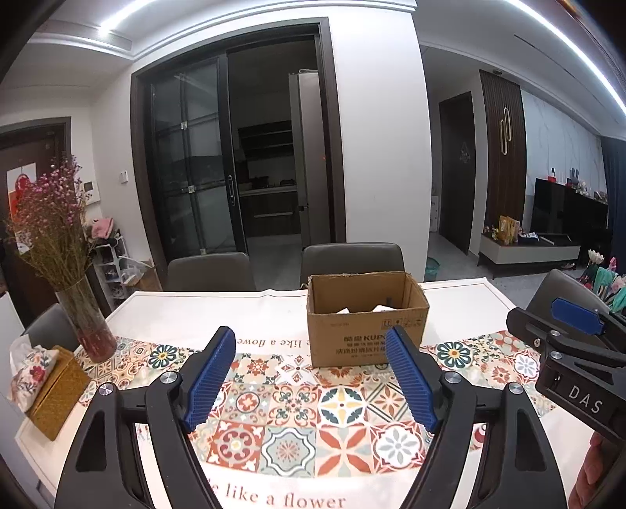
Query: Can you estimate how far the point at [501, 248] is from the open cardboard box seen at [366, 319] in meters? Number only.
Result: 2.35
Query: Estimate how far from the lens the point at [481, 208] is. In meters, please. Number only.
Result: 2.21
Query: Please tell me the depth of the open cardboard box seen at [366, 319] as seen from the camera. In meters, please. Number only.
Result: 0.42
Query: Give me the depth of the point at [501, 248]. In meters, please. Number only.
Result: 1.86
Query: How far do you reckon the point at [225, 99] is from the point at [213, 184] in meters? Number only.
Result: 0.63
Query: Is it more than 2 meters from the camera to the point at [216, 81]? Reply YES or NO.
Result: NO
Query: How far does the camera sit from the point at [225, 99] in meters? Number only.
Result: 1.28
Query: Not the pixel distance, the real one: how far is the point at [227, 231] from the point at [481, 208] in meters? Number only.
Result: 2.68
